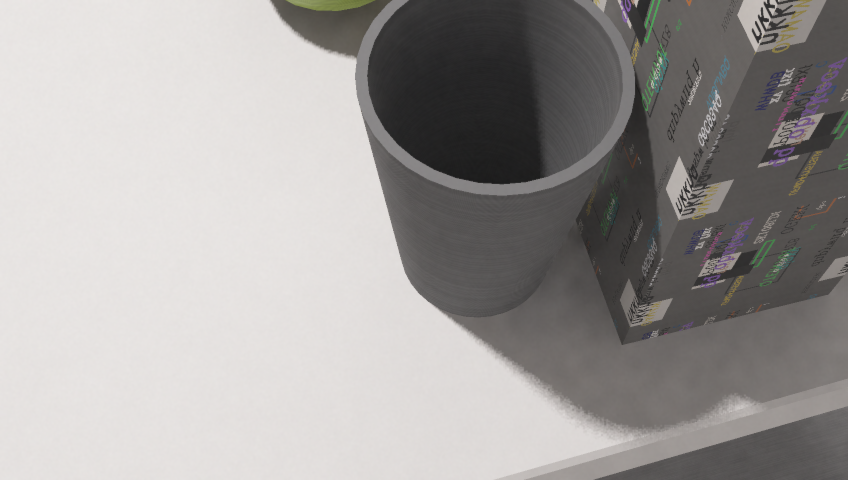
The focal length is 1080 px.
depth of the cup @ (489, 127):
0.331m
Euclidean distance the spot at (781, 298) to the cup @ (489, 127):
0.104m
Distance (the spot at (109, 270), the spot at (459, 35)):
0.136m
